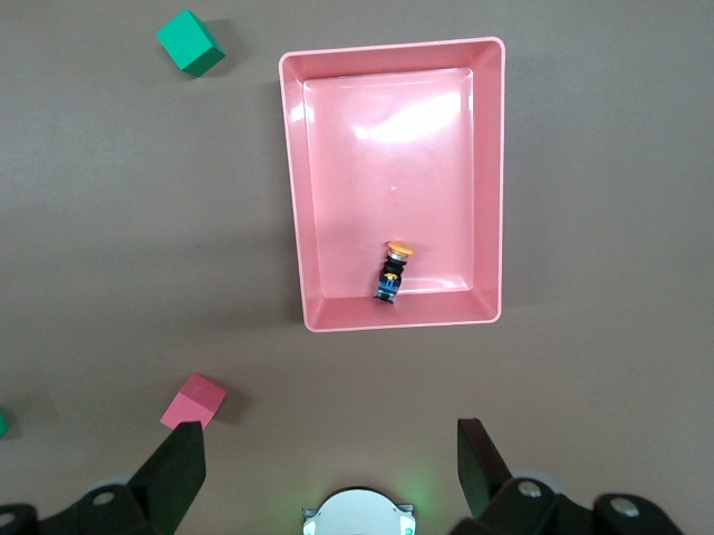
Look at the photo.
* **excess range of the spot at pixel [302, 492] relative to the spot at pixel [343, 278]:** 10 centimeters
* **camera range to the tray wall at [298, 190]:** 52 centimeters
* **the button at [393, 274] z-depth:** 58 centimeters
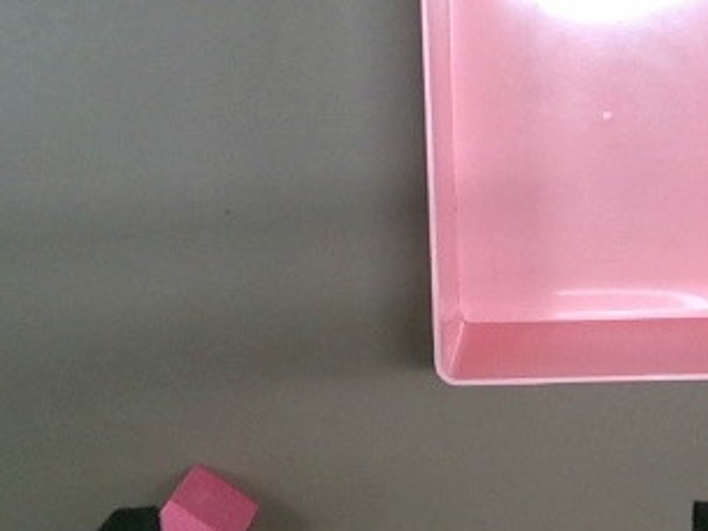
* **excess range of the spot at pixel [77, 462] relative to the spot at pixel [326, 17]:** 12 centimeters
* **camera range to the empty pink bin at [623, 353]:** 60 centimeters
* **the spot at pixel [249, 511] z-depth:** 72 centimeters
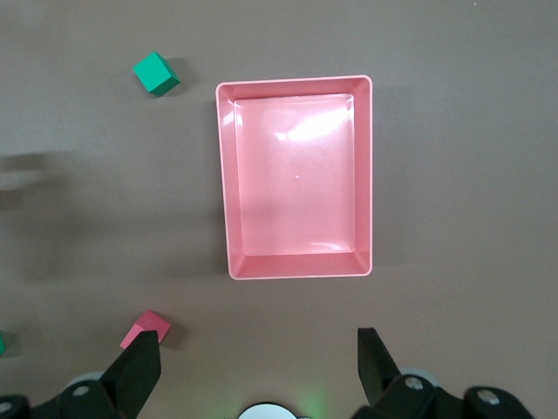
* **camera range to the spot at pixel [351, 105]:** 61 centimeters
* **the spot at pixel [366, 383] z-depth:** 13 centimeters
